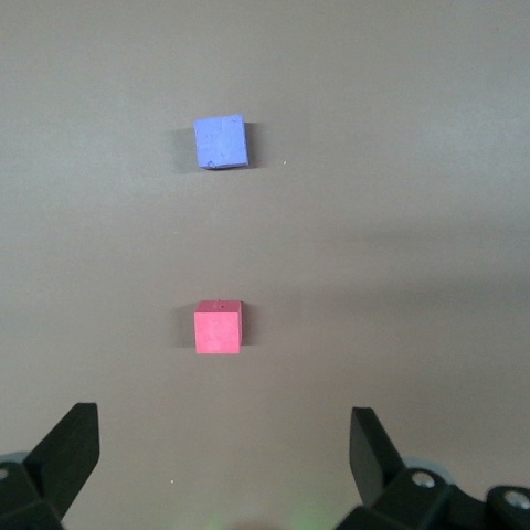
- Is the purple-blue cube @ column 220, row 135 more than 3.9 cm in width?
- yes
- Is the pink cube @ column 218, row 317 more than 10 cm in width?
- no
